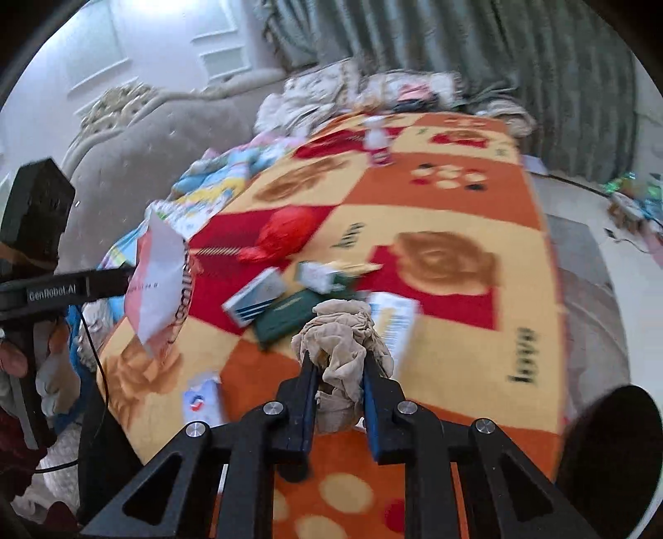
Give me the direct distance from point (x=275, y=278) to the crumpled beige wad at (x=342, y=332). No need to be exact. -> roughly 19 cm
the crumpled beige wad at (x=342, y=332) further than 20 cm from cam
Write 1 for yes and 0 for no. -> 0
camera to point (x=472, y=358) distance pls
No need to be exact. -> roughly 20 cm
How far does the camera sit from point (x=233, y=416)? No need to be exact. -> roughly 21 cm
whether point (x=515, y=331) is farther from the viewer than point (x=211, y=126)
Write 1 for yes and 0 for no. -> 0
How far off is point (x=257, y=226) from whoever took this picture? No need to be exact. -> roughly 44 cm
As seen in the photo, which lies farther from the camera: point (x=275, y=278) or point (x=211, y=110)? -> point (x=211, y=110)
